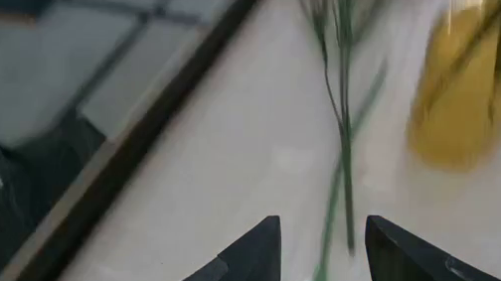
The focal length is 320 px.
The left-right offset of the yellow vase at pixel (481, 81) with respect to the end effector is 9.0 centimeters right.
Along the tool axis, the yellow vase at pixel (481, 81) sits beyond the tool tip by 8.1 centimeters.
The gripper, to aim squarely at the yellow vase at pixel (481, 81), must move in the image up.
